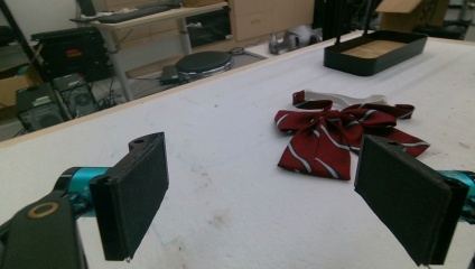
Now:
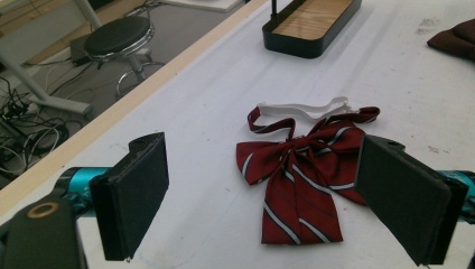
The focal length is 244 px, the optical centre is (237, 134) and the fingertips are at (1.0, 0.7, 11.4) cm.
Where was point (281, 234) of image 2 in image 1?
[296, 163]
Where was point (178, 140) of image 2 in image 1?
[232, 103]
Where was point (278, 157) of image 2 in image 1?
[310, 119]
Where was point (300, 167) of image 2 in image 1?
[327, 129]
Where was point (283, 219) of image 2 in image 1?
[302, 155]
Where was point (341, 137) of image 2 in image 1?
[370, 115]
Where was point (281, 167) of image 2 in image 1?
[311, 126]
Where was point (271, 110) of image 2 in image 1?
[315, 95]
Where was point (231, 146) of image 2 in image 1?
[273, 112]
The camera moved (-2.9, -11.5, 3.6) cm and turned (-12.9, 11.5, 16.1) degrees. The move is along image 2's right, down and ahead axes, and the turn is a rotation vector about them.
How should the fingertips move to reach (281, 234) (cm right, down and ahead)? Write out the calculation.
In image 1: (296, 163)
Lens distortion: small
Without the rotation = (296, 163) rotated by (12.9, -11.5, -16.1) degrees = (244, 98)
Disparity in y = 98 - 234 = -136 px
Pixels from centre = 98 - 134 = -36 px
Depth = (focal length · move down - pixels from centre · move ahead) / disparity = (244 · (-11.5) - (-36) · 3.6) / (-136) = (-2806 - (-129.6)) / (-136) = -2676.4 / (-136) = 19.7 cm
Right of the camera = (x - centre x) · depth / focal length = (281 - 237) · 19.7 / 244 = 3.6 cm
Down from the camera = (y - centre y) · depth / focal length = (234 - 134) · 19.7 / 244 = 8.1 cm
Offset = (right, down, depth) - fingertips = (3.6, 8.1, 19.7) - (1.0, 0.7, 11.4) = (2.6, 7.4, 8.3) cm
Between the fingers? no
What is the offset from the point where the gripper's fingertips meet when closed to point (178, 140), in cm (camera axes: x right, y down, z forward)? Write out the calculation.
In image 1: (232, 103)
Lens distortion: small
Without the rotation = (232, 103) rotated by (12.9, -11.5, -16.1) degrees = (163, 53)
Disparity in y = 53 - 140 = -87 px
Pixels from centre = 53 - 134 = -81 px
Depth = (focal length · move down - pixels from centre · move ahead) / disparity = (244 · (-11.5) - (-81) · 3.6) / (-87) = (-2806 - (-291.6)) / (-87) = -2514.4 / (-87) = 28.9 cm
Right of the camera = (x - centre x) · depth / focal length = (178 - 237) · 28.9 / 244 = -7.0 cm
Down from the camera = (y - centre y) · depth / focal length = (140 - 134) · 28.9 / 244 = 0.7 cm
Offset = (right, down, depth) - fingertips = (-7.0, 0.7, 28.9) - (1.0, 0.7, 11.4) = (-8.0, 0.0, 17.5) cm
Between the fingers? no
